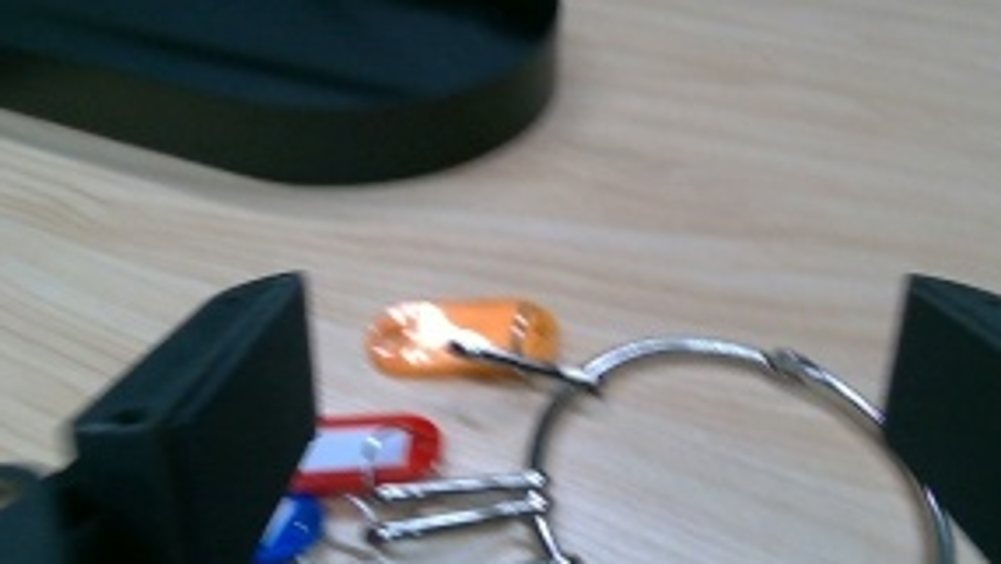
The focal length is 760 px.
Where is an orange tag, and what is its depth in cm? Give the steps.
Position in the image: (509, 324)
Endpoints: (368, 341), (557, 334)
Apparent size = sqrt((557 - 368)^2 + (341 - 334)^2) = 189 px
Real size ≈ 4.8 cm
Distance from the camera = focal length * real size / apparent size = 760 * 4.8 / 189 = 19.3 cm
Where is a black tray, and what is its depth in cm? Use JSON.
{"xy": [295, 47], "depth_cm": 31.8}
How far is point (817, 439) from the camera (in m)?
0.178
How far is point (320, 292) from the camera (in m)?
0.211
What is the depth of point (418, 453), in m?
0.165
